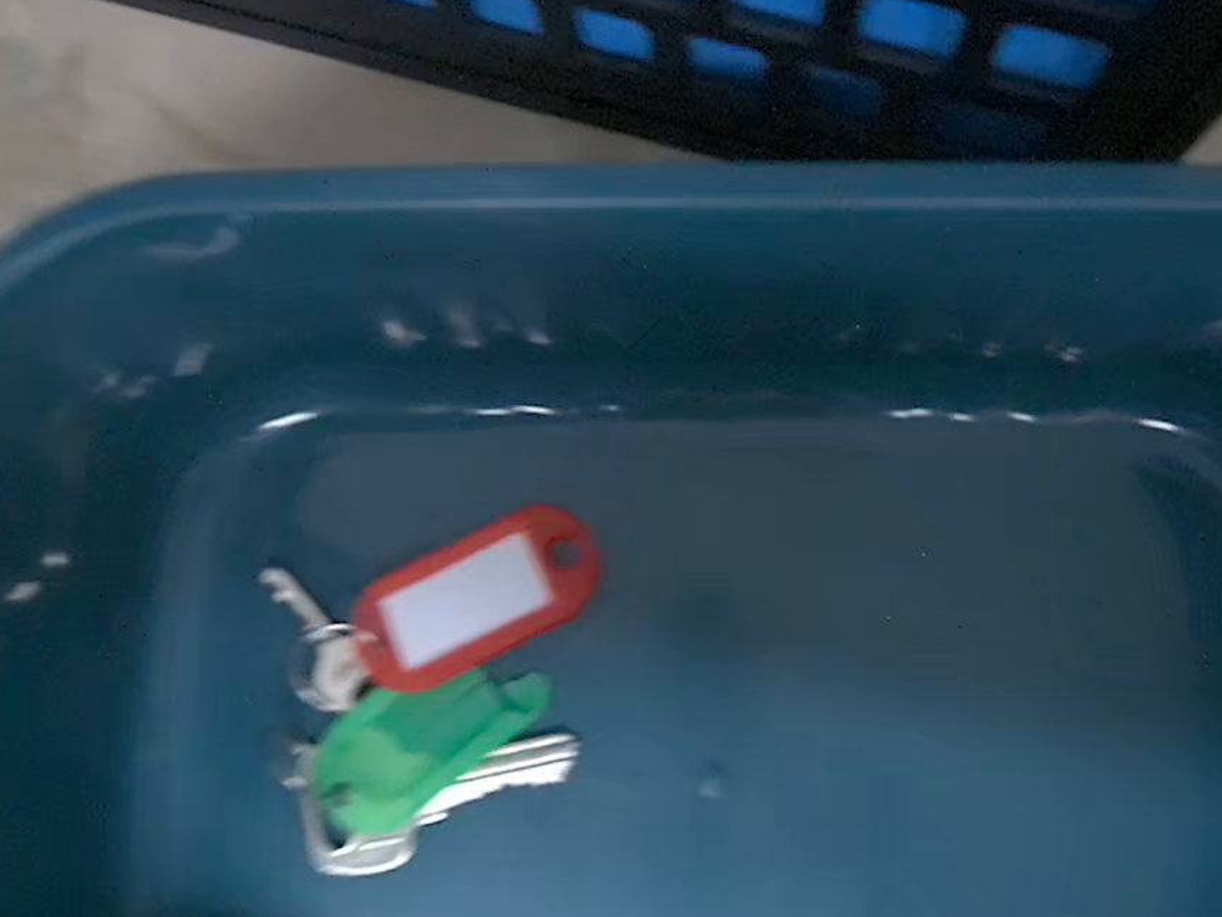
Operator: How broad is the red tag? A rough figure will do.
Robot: It's about 2 centimetres across.
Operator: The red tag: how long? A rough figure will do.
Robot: Around 5 centimetres, longest side.
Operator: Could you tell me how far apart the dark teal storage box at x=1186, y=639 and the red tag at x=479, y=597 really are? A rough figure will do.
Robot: Around 13 centimetres, point to point.
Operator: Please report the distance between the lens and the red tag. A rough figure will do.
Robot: Roughly 19 centimetres.
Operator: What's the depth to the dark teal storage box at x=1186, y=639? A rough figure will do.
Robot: About 18 centimetres.
